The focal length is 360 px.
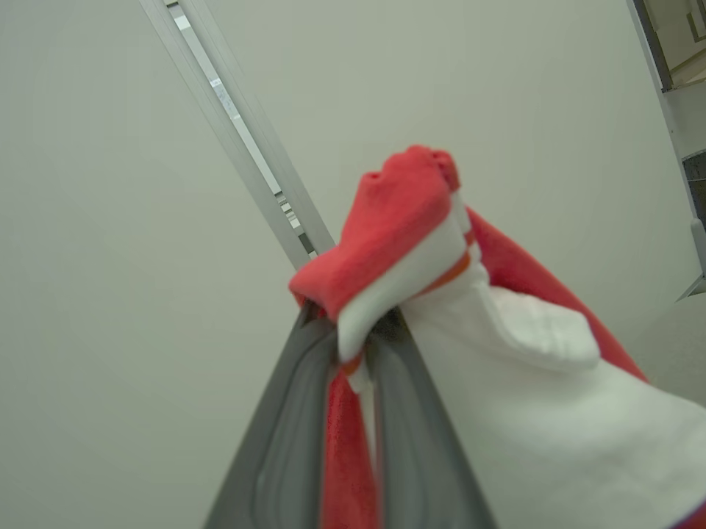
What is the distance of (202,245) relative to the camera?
0.56 meters

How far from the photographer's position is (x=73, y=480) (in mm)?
512

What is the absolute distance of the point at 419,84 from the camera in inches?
26.73

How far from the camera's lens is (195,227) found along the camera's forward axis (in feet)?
1.82

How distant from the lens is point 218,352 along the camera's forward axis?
57.6 cm

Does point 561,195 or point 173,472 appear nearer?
point 173,472

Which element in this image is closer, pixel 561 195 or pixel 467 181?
pixel 467 181

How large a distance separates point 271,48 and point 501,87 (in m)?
0.48

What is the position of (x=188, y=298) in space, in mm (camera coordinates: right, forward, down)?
(-259, 557, 54)

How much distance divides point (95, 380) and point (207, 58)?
528 millimetres

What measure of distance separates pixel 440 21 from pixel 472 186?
32.9 centimetres

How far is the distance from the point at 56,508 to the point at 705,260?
1576mm

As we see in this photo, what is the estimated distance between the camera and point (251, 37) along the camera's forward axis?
1.870 feet

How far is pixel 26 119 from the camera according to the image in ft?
1.52

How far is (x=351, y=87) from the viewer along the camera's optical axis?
63.3 cm

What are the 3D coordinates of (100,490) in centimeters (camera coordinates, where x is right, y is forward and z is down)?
(-38.5, 52.6, 34.6)

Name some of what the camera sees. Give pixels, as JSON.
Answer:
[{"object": "garment", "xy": [405, 221]}]

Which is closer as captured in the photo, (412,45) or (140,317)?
(140,317)
